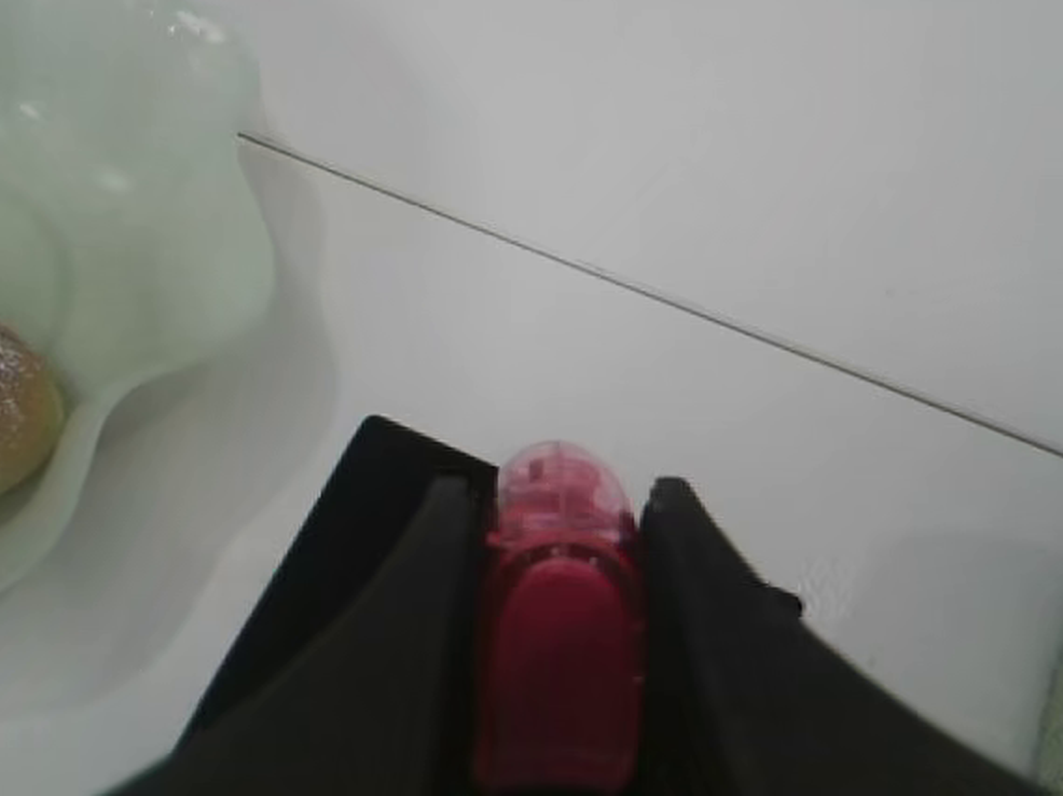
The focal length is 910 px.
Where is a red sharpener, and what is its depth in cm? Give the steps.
Position in the image: (556, 649)
Edge pixels: (482, 617), (644, 622)
Span in the image = √((644 - 482)² + (622 - 617)²) = 162 px
True span ≈ 1.8 cm
Depth = focal length × true span / span in the image = 910 × 1.8 / 162 = 10.1 cm
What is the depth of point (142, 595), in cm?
22.7
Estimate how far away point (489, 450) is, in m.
0.26
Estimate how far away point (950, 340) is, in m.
0.29
